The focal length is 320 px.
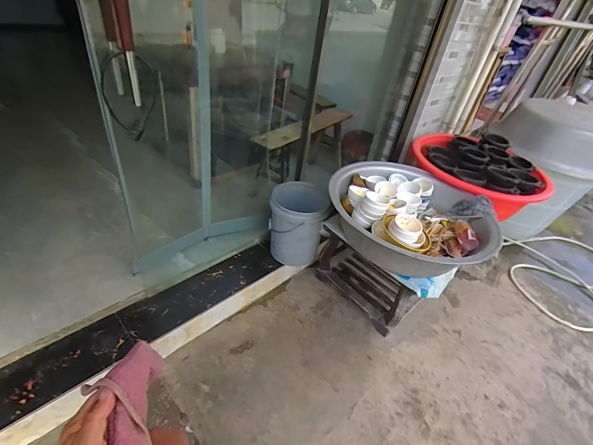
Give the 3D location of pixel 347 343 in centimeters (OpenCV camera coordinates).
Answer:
(26.1, 61.9, 163.6)

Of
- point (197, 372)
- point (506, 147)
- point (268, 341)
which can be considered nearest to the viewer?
point (197, 372)

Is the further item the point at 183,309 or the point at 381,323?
the point at 381,323

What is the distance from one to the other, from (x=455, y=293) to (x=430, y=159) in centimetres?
85.5

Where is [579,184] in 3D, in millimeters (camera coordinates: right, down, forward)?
(1916, -256, 2161)

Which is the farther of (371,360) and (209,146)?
(371,360)

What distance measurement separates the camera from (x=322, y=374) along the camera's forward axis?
4.934ft

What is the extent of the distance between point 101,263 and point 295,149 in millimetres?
1187

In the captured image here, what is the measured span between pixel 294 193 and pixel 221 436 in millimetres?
1098

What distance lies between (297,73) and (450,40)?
96.9 centimetres

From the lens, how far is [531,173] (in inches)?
74.98

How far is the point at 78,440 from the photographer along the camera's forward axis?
0.328 m

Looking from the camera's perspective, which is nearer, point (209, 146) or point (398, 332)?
point (209, 146)

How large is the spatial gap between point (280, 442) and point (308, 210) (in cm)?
98.3

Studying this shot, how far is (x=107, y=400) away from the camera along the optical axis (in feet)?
1.159

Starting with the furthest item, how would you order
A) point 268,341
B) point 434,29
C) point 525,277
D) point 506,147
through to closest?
1. point 525,277
2. point 506,147
3. point 434,29
4. point 268,341

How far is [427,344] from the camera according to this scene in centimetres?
171.9

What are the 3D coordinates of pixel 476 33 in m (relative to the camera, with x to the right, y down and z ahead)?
(1.118, -1.174, 1.977)

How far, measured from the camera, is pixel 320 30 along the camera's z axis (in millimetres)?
1329

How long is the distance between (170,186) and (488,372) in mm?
2071

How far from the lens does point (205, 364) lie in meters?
1.439

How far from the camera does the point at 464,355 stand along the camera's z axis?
1.693 metres

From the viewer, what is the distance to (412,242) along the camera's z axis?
1308 mm
